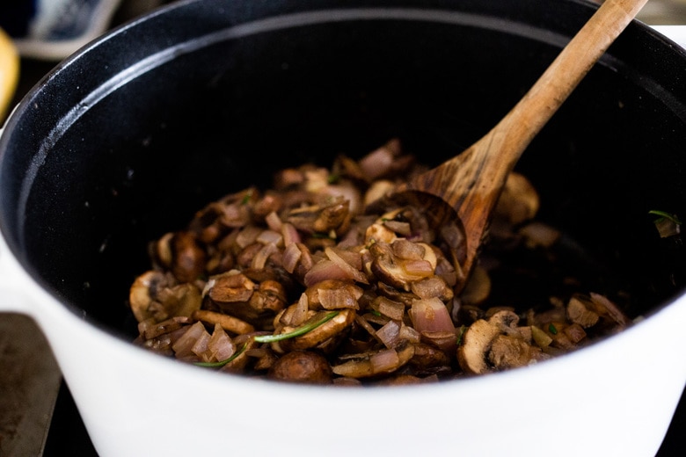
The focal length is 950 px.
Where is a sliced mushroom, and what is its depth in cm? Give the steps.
Pixel: (375, 362)
Edges: (334, 373), (413, 351)
Size in pixels = √((413 − 334)² + (373 − 351)²) = 82 px
Real size ≈ 3.0 cm
Depth = focal length × real size ÷ size in pixels = 950 × 3.0 ÷ 82 = 34.8 cm
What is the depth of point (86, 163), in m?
0.412
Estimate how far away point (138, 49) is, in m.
0.426
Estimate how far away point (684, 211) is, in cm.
39.5
